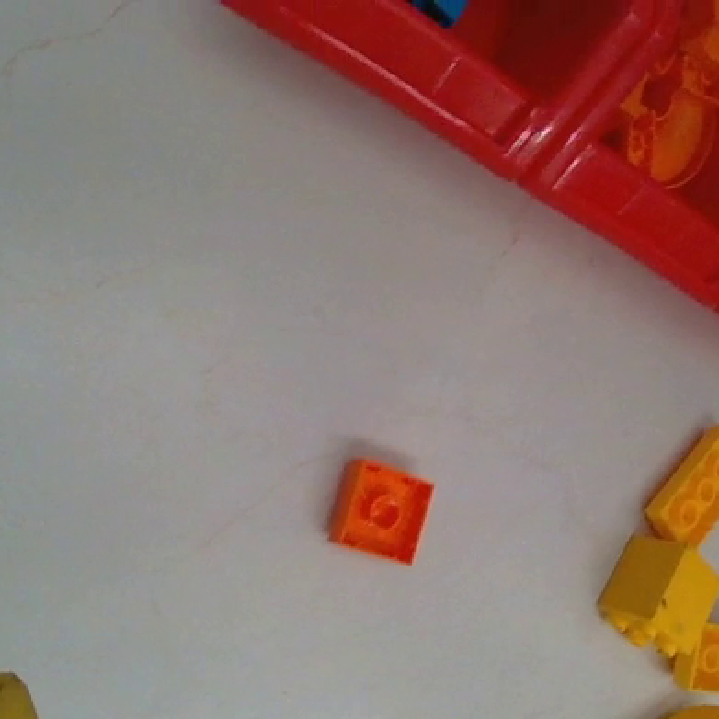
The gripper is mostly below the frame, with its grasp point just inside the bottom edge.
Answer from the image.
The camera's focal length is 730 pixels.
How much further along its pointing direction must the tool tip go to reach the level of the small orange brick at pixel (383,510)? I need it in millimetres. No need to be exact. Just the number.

157

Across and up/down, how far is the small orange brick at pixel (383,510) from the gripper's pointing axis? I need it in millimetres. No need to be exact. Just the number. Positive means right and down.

(-3, 65)

